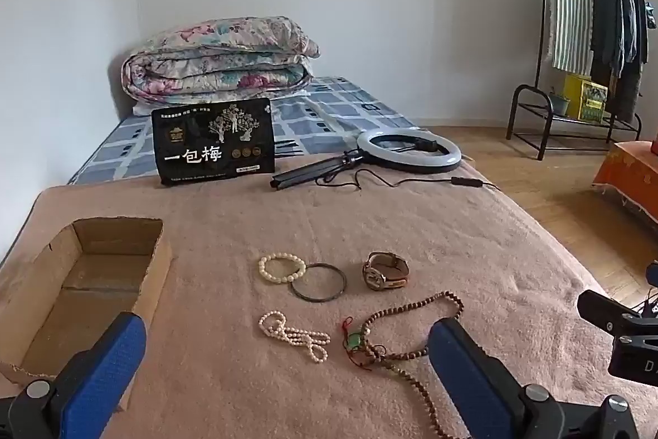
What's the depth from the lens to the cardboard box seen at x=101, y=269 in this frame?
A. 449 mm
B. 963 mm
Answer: A
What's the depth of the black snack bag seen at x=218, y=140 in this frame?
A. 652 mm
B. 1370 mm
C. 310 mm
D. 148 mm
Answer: A
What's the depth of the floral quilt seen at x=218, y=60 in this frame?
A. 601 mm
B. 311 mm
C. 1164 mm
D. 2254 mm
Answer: C
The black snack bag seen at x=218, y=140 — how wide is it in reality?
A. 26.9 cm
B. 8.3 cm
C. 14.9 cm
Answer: C
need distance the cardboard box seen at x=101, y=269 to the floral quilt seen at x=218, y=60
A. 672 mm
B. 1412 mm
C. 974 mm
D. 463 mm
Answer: C
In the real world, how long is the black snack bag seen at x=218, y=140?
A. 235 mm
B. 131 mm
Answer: A
